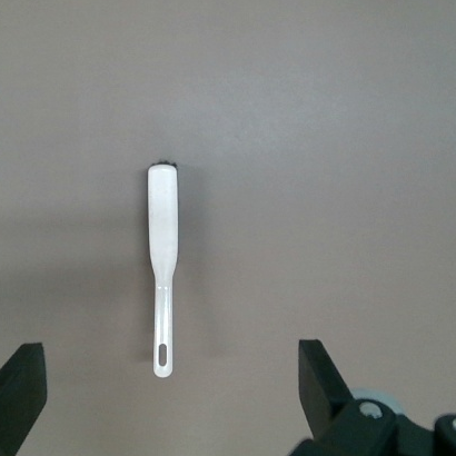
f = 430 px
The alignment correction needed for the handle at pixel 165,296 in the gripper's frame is 33 mm left and 127 mm down.
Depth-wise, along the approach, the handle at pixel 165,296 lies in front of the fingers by 401 mm.
